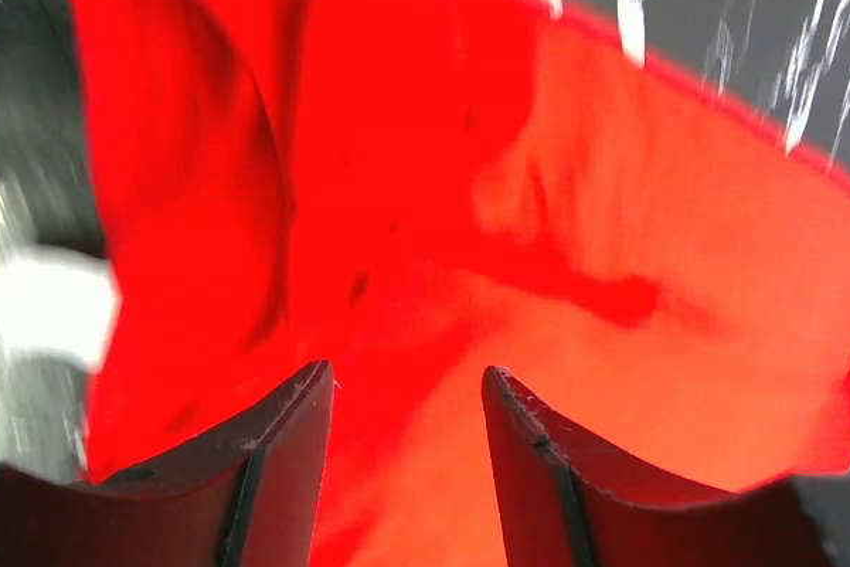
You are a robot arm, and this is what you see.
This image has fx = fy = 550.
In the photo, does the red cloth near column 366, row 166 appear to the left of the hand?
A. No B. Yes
B
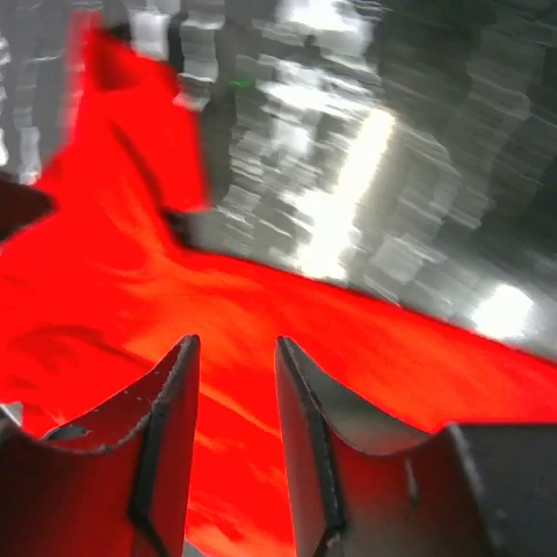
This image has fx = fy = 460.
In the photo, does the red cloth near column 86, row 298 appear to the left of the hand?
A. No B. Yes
B
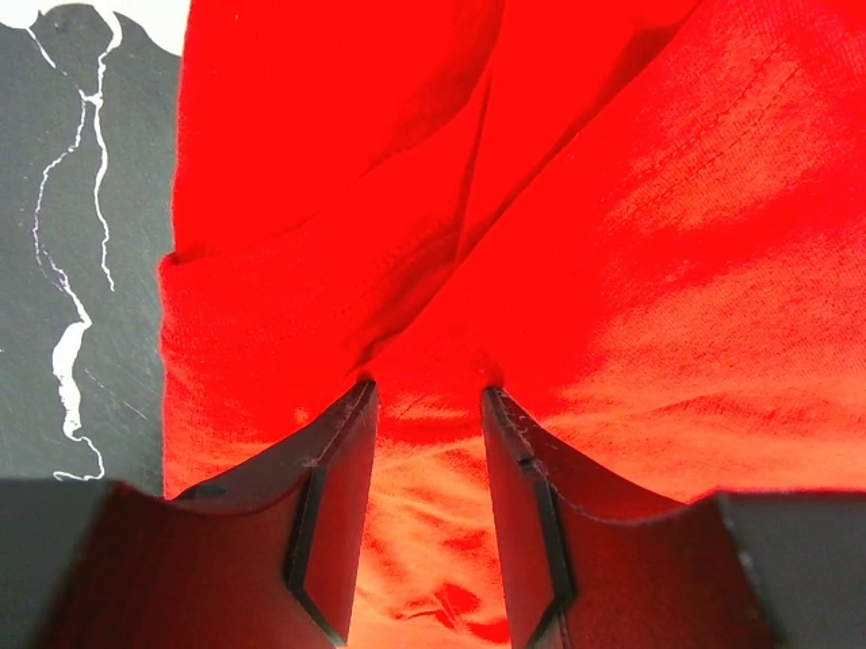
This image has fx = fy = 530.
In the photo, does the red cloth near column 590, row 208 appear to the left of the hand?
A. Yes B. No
B
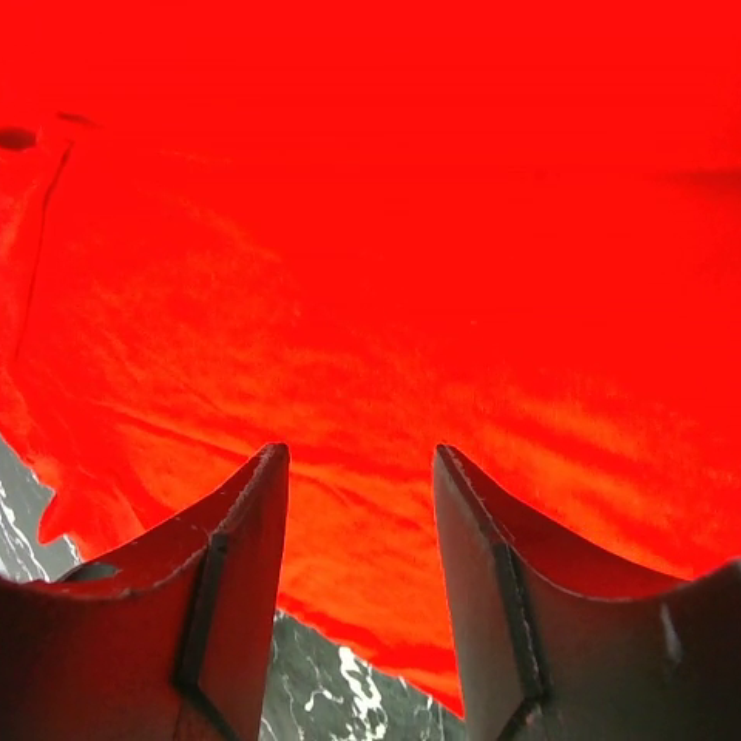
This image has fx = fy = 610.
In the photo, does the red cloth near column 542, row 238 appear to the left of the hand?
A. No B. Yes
A
